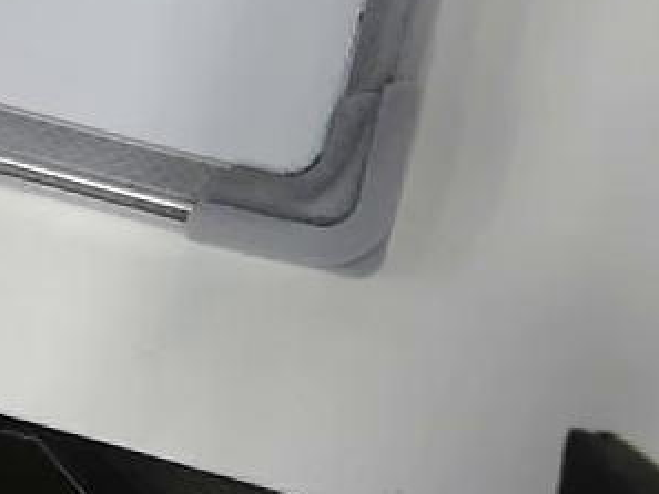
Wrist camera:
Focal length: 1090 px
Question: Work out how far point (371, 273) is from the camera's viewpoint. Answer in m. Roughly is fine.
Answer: 0.25 m.

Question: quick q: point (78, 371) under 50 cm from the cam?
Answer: Yes.

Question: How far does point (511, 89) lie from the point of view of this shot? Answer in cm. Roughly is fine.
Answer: 26 cm.

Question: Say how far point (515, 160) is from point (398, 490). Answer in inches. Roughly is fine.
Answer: 3 in.

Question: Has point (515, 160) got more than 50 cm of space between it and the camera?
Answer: No.

